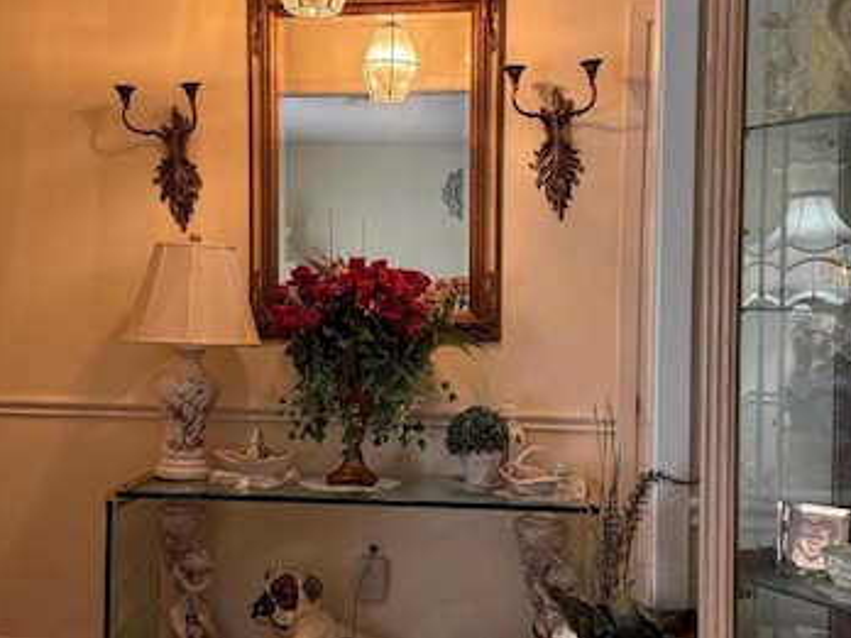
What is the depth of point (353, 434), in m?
3.023
